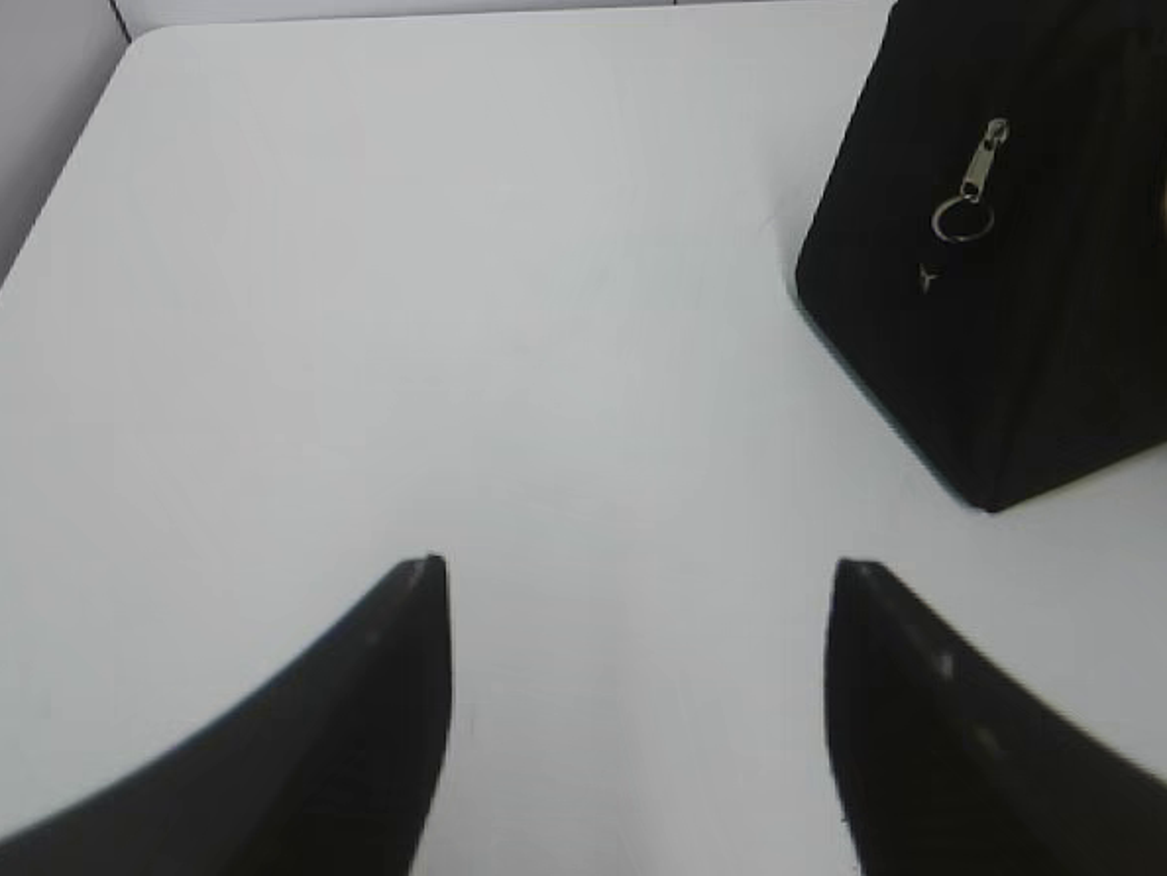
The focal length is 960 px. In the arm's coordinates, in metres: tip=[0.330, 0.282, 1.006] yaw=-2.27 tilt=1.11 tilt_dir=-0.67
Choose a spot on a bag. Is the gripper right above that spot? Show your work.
Bag: pixel (1069, 309)
Going straight down, the gripper lands: below the picture
Offset right in the picture ≈ 0.153 m
Offset up in the picture ≈ 0.198 m
Picture right, in the arm's axes = (cos(yaw), sin(yaw)) = (cos(-2.27), sin(-2.27)) = (-0.644, -0.765)
Picture up, in the arm's axes = (-sin(yaw), cos(yaw)) = (0.765, -0.644)
Move = offset right * picture right + offset up * picture up = 0.153 * (-0.644, -0.765) + 0.198 * (0.765, -0.644) = (0.053, -0.245) m
Target = tip + move = (0.330, 0.282) + (0.053, -0.245) = (0.383, 0.037) m
Length of the move = sqrt(0.053^2 + (-0.245)^2) = 0.251 m
Lined up (within 0.02 m)? 0.251 >= 0.02, so no
